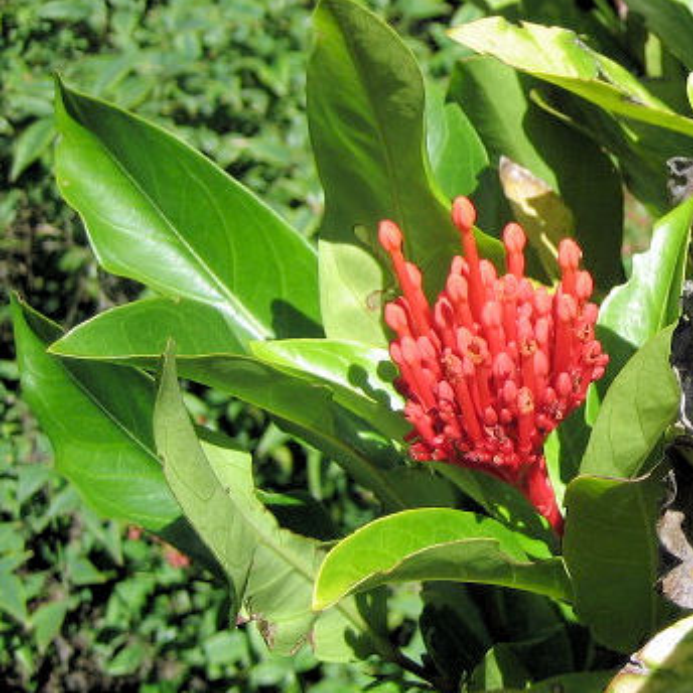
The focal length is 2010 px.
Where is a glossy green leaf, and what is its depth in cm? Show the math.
Pixel: (258, 379)
Edge pixels: (101, 315), (424, 496)
Span in pixels = √((424 - 101)² + (496 - 315)²) = 370 px
True span ≈ 10.0 cm
Depth = focal length × true span / span in pixels = 2010 × 10.0 / 370 = 54.3 cm
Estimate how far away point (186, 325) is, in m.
0.564
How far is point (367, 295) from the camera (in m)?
0.578
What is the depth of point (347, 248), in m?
0.575
